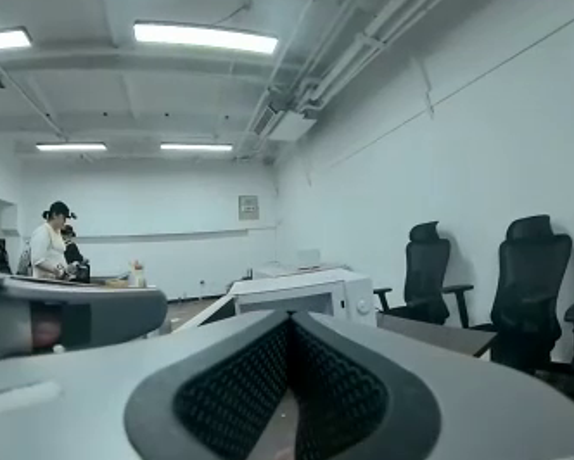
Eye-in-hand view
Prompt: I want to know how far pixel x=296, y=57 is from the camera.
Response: Its depth is about 3.08 m.

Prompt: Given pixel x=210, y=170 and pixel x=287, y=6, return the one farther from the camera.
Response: Probably pixel x=210, y=170.

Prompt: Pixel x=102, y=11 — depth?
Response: Maybe 1.88 m.

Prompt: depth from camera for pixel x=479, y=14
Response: Approximately 1.34 m.

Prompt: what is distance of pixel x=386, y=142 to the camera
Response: Its depth is about 2.65 m.

